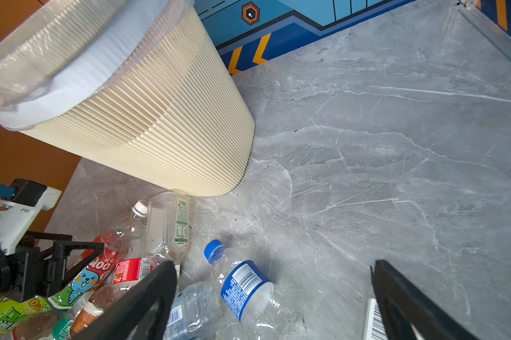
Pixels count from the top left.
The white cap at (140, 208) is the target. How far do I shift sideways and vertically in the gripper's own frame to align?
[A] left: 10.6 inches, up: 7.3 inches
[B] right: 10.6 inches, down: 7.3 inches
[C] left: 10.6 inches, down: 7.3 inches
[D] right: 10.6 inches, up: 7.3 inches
C

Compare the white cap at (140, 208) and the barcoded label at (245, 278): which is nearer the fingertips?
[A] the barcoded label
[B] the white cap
A

